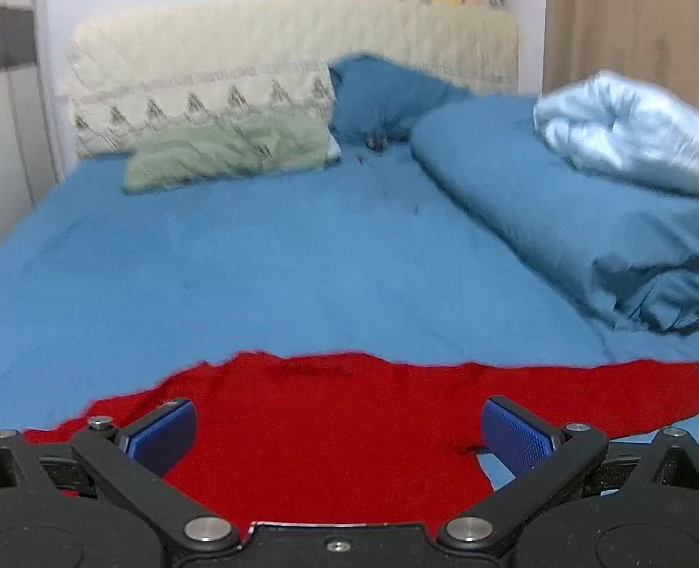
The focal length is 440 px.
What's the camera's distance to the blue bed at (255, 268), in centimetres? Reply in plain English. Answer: From the viewpoint of this photo, the blue bed at (255, 268) is 76.9 cm away.
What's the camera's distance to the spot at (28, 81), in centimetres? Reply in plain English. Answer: From the viewpoint of this photo, the spot at (28, 81) is 125.8 cm away.
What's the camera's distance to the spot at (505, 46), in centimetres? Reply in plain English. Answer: From the viewpoint of this photo, the spot at (505, 46) is 157.6 cm away.
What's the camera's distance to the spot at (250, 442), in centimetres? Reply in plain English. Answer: From the viewpoint of this photo, the spot at (250, 442) is 43.8 cm away.
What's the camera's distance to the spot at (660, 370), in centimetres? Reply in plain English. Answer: From the viewpoint of this photo, the spot at (660, 370) is 50.7 cm away.
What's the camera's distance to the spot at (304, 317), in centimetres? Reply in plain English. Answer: From the viewpoint of this photo, the spot at (304, 317) is 64.5 cm away.
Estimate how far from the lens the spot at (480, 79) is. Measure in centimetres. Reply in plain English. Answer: The spot at (480, 79) sits 161.4 cm from the camera.
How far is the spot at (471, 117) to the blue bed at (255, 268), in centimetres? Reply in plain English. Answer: A string stretched from the spot at (471, 117) to the blue bed at (255, 268) would measure 68.7 cm.
